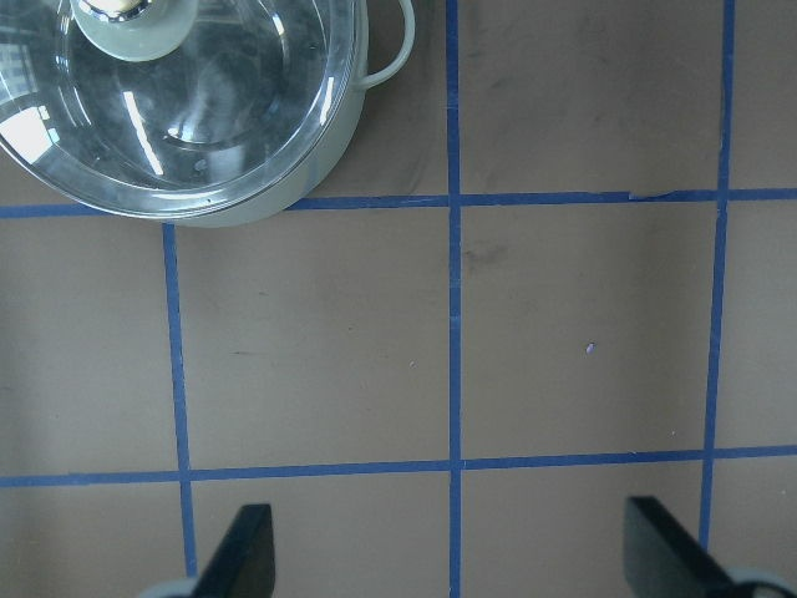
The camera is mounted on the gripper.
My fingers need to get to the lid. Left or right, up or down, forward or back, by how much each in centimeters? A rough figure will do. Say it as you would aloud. left: sixteen centimetres; up: fifteen centimetres; forward: twenty-three centimetres
